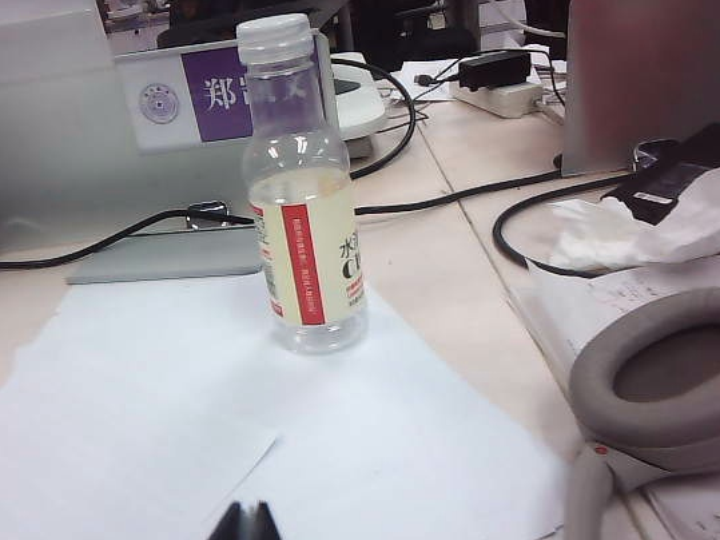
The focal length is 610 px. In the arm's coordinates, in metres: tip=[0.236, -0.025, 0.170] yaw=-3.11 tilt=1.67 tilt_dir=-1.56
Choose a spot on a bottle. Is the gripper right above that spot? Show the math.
Bottle: at (299, 195)
Where the gripper would land: below the picture
Error right in the picture ≈ -0.005 m
Error up in the picture ≈ 0.260 m
Picture right, in the arm's axes = (cos(yaw), sin(yaw)) = (cos(-3.11), sin(-3.11)) = (-1.000, -0.032)
Picture up, in the arm's axes = (-sin(yaw), cos(yaw)) = (0.032, -1.000)
Move = error right × picture right + error up × picture up = -0.005 × (-1.000, -0.032) + 0.260 × (0.032, -1.000) = (0.013, -0.260) m
Goal = tip + move = (0.236, -0.025) + (0.013, -0.260) = (0.249, -0.285) m
Distance to move = √(0.013² + (-0.260)²) = 0.260 m
Lined up (within 0.02 m)? 0.260 ≥ 0.02, so no
